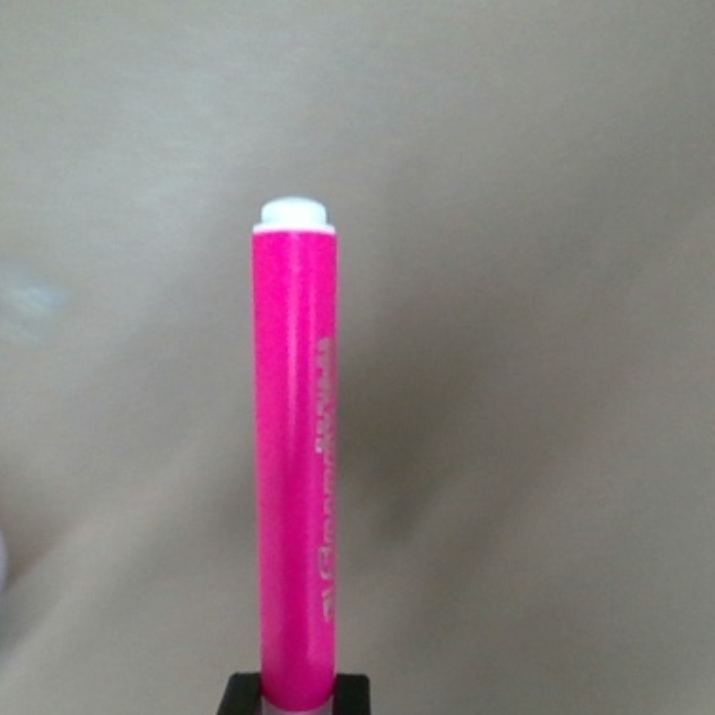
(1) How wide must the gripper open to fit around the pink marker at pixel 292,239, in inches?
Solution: 0.6 in
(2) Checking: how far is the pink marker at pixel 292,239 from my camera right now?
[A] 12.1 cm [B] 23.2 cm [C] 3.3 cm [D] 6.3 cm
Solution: [A]
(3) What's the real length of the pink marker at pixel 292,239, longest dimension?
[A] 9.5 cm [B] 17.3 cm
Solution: [A]
